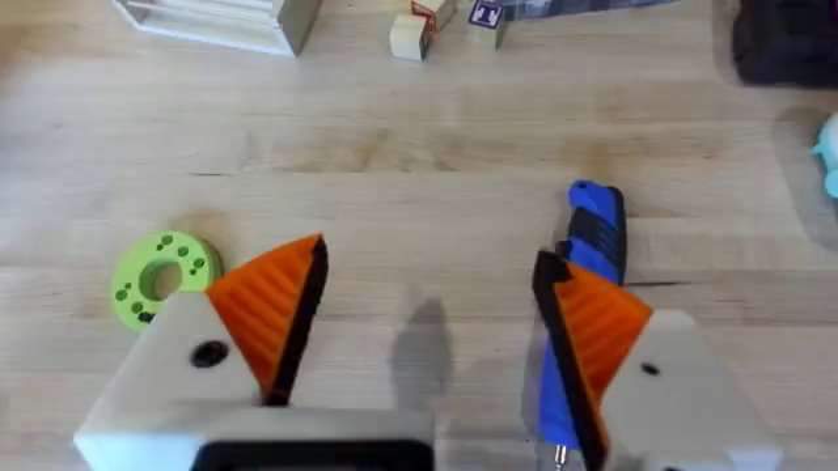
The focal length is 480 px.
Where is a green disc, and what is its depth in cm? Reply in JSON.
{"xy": [170, 247], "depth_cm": 41.1}
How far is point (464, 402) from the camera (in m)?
0.375
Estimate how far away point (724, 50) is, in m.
0.455
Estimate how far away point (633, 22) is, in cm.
47.2
